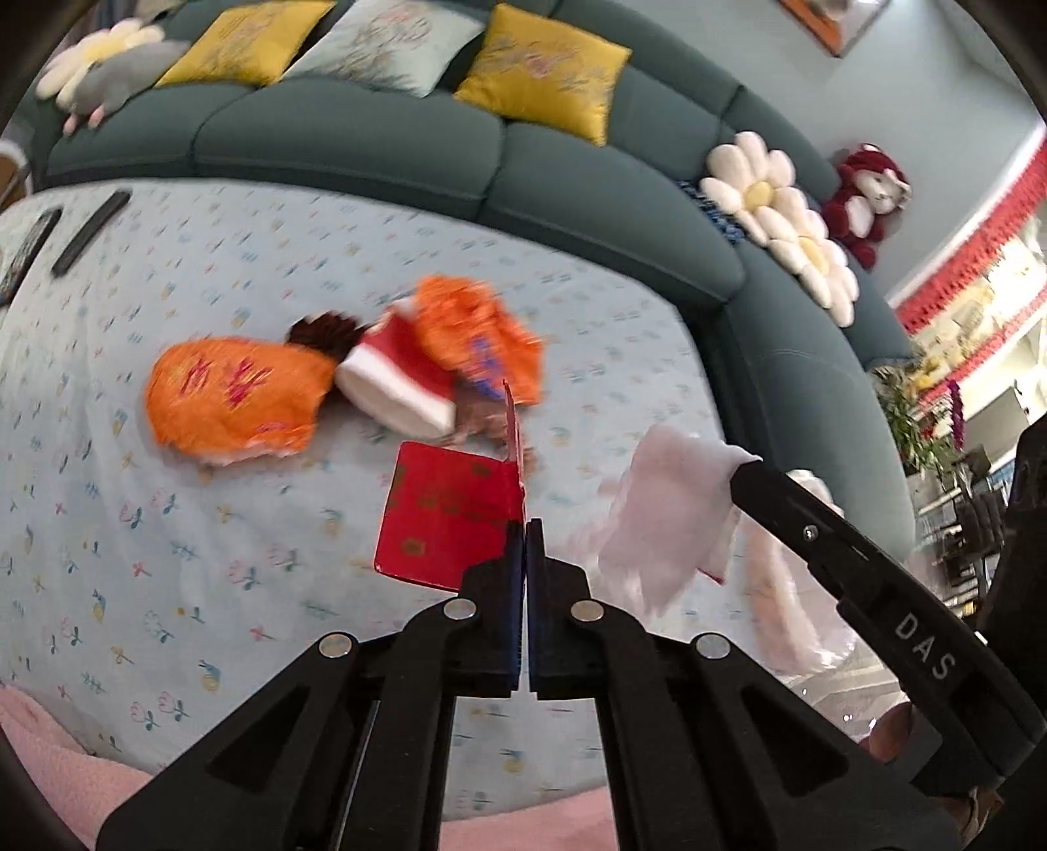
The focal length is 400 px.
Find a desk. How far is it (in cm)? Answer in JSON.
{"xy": [197, 524], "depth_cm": 18.9}
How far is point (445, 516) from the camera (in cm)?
13.5
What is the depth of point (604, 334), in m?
0.434
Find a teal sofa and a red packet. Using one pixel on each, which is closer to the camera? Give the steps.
Teal sofa: at (393, 144), depth ≈ 63.7 cm
Red packet: at (445, 518), depth ≈ 13.5 cm
Depths: 13.5 < 63.7
Closer: red packet
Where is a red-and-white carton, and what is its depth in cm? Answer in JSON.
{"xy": [400, 380], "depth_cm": 25.3}
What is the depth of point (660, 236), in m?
0.841
